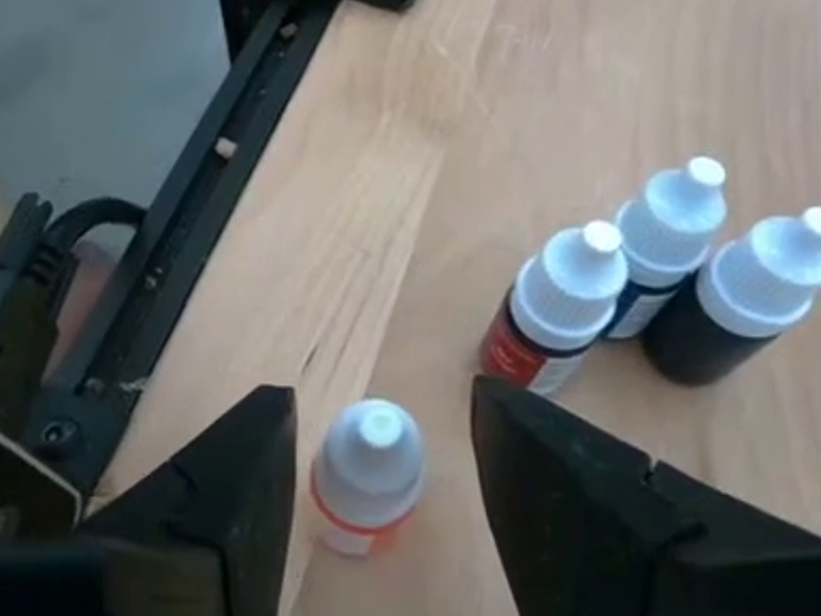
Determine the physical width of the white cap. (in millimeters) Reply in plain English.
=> The real-world width of the white cap is close to 15 mm.
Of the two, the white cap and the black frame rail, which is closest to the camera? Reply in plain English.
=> Checking the white cap against the black frame rail, the one with less depth is the white cap.
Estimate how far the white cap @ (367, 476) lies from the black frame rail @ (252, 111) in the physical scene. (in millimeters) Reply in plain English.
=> The Euclidean distance from the black frame rail to the white cap measures 119 mm.
